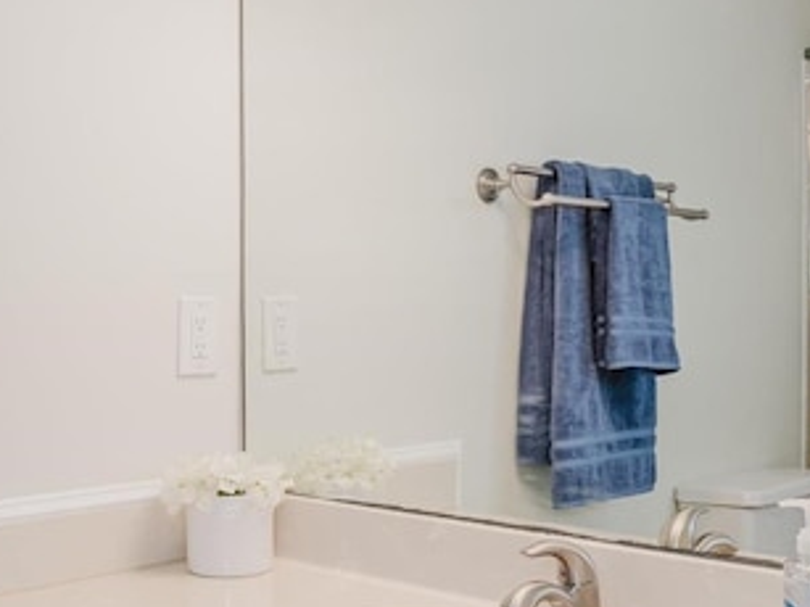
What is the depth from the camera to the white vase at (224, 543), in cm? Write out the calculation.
Opposite edges: (184, 538), (274, 538)
True size parallel to the image plane: about 13.6 cm
Apparent size = 274 - 184 = 90 px
Focal length: about 1220 px
Distance from the camera = focal length * true size / apparent size = 1220 * 13.6 / 90 = 184.4 cm
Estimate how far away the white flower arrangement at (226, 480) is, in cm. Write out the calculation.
Opposite edges: (170, 483), (289, 486)
True size parallel to the image plane: about 17.9 cm
Apparent size = sqrt((289 - 170)^2 + (486 - 483)^2) = 119 px
Distance from the camera = focal length * true size / apparent size = 1220 * 17.9 / 119 = 183.5 cm
